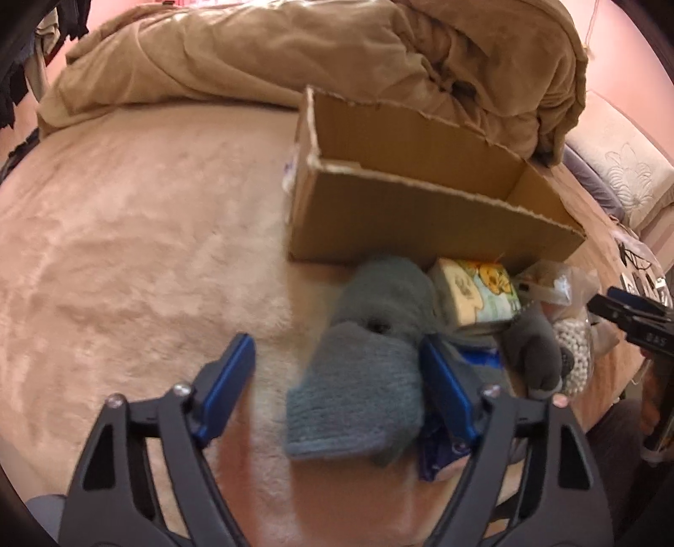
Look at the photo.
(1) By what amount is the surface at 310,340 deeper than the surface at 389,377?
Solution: 4.3 cm
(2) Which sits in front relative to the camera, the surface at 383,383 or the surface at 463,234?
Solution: the surface at 383,383
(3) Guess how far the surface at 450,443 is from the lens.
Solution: 9.2 cm
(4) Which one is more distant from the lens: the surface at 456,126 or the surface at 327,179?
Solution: the surface at 456,126
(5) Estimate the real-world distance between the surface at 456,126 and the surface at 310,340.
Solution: 22.0 cm
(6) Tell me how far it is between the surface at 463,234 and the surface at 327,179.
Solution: 8.5 cm
